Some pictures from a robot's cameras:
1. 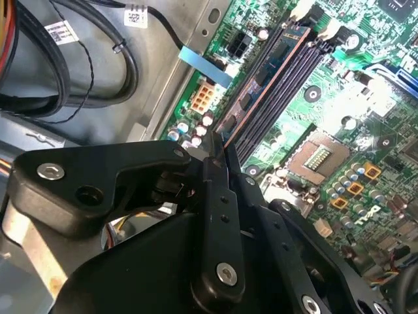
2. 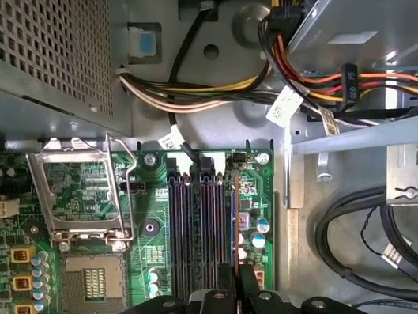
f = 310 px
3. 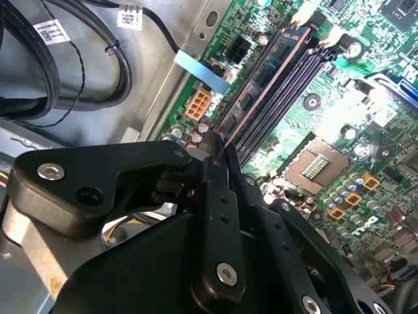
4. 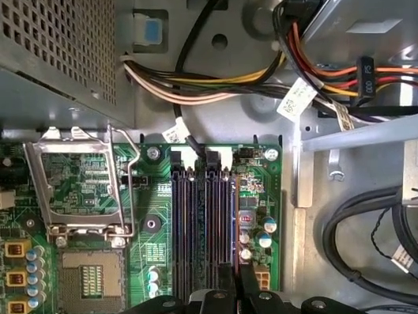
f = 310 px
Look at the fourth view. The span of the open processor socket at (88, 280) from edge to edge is 40 mm.
